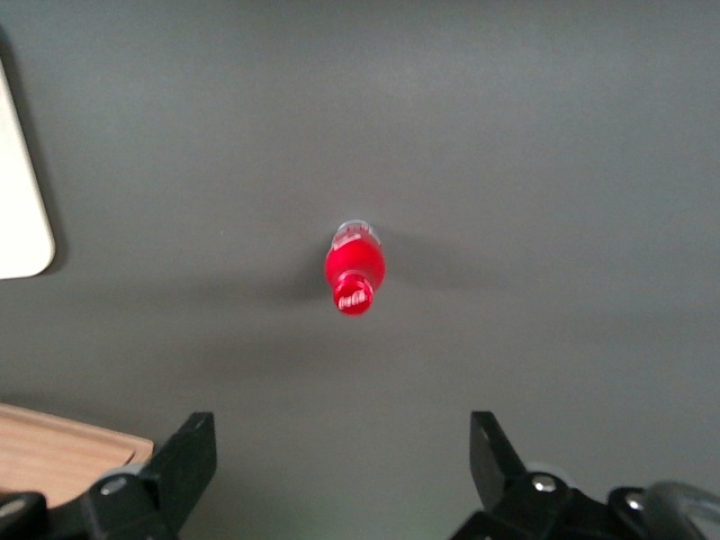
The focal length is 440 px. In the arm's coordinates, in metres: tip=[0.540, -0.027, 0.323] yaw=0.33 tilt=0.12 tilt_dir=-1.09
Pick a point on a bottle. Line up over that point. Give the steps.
Bottle: pixel (356, 261)
Going straight down, the gripper lands at: (347, 298)
Gap right in the picture ≈ 0.006 m
Gap up in the picture ≈ 0.017 m
Picture right, in the arm's axes = (cos(yaw), sin(yaw)) = (cos(0.33), sin(0.33)) = (0.946, 0.324)
Picture up, in the arm's axes = (-sin(yaw), cos(yaw)) = (-0.324, 0.946)
Move = gap right × picture right + gap up × picture up = 0.006 × (0.946, 0.324) + 0.017 × (-0.324, 0.946) = (0.000, 0.018) m
New position = tip + move = (0.540, -0.027) + (0.000, 0.018) = (0.540, -0.009) m
Length of the move = √(0.000² + 0.018²) = 0.018 m
Lined up before the move (within 0.02 m)? 0.018 < 0.02, so yes
